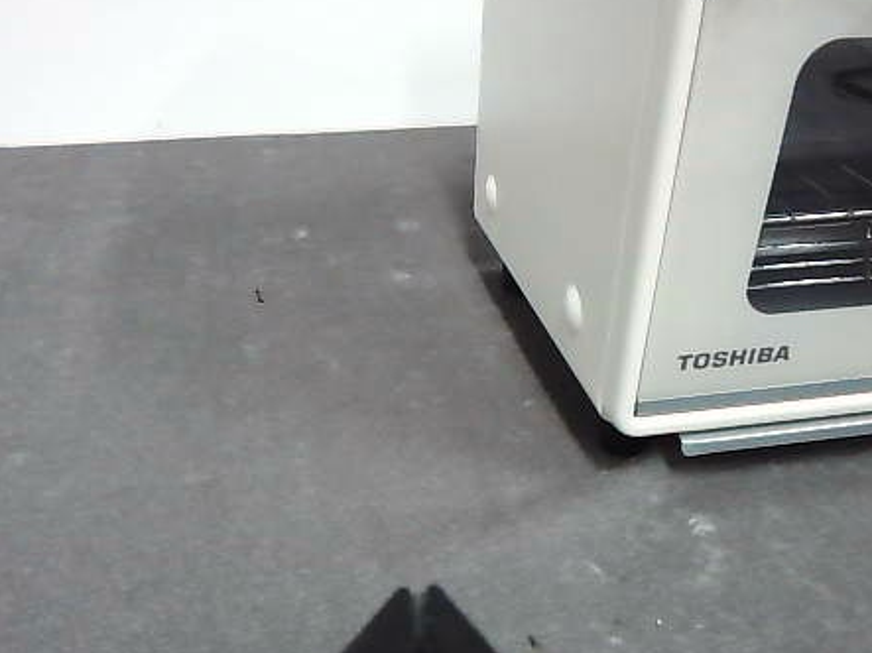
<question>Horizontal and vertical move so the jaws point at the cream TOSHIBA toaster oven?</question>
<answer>Right by 3.9 inches, up by 1.7 inches</answer>
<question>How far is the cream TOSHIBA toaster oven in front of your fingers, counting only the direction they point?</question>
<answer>Around 6.7 inches</answer>
